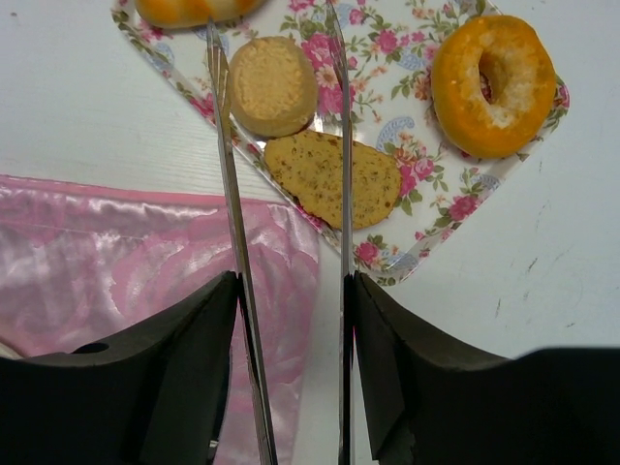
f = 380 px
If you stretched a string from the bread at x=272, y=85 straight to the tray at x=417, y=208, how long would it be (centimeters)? About 14.1 centimeters
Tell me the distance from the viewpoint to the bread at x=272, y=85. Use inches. About 9.8 inches
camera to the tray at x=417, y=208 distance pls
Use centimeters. About 29.7 centimeters
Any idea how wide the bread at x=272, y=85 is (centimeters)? About 6.1 centimeters
